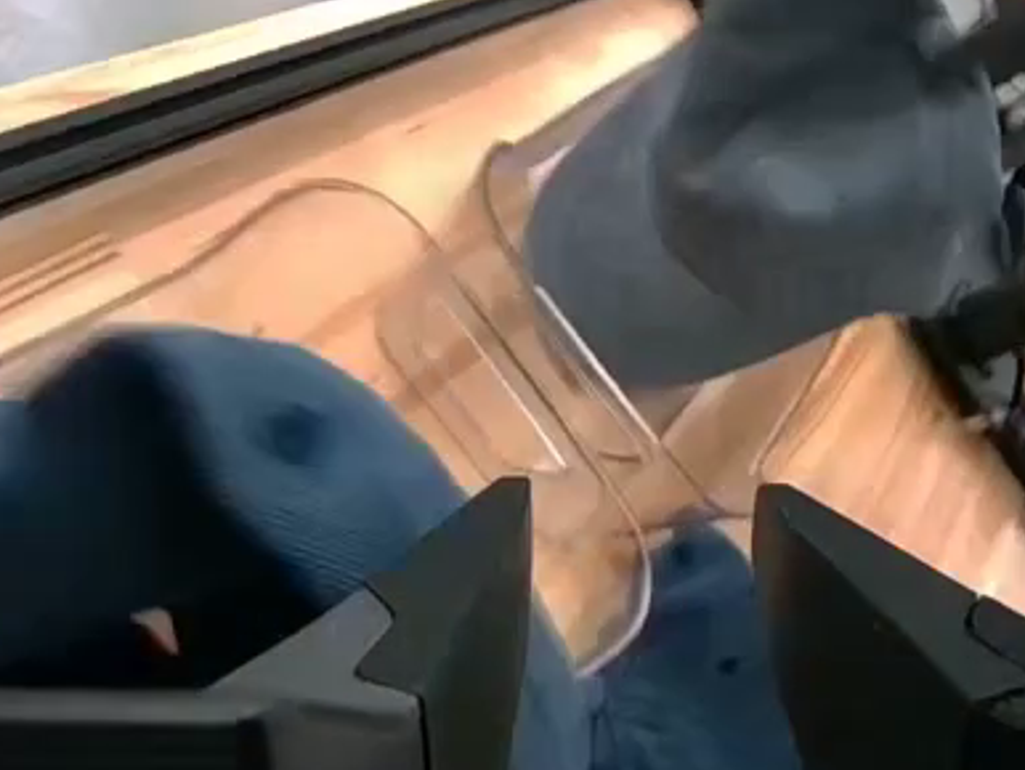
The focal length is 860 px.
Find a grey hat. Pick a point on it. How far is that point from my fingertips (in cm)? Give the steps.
Where the fingertips would meet: pixel (661, 526), depth: about 11.0 cm
Grey hat: pixel (768, 208), depth: about 35.6 cm
Forward = object depth - fingertip depth = 35.6 - 11.0 = 24.6 cm
Right of the fingertips: about 6.7 cm
Down from the fingertips: about -8.9 cm
Straight-line distance = sqrt(forward^2 + right^2 + down^2) = sqrt(24.6^2 + 6.7^2 + (-8.9)^2) = 27.0 cm
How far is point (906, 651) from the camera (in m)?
0.069
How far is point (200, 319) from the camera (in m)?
0.322
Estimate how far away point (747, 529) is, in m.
0.472
